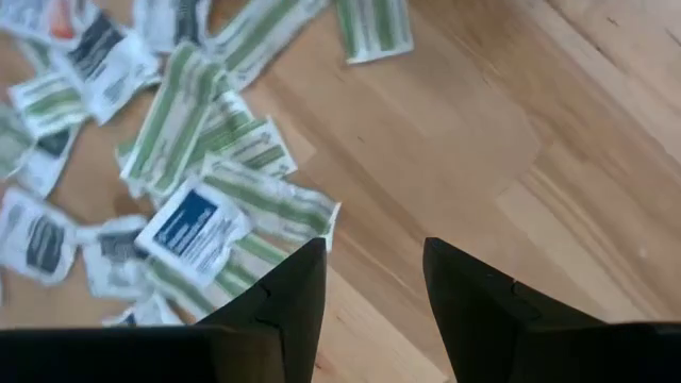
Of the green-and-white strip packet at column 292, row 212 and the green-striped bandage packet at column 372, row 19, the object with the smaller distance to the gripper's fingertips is the green-and-white strip packet.
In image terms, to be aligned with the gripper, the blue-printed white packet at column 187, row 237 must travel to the right.
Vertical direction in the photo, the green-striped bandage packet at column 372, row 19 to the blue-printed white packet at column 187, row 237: down.
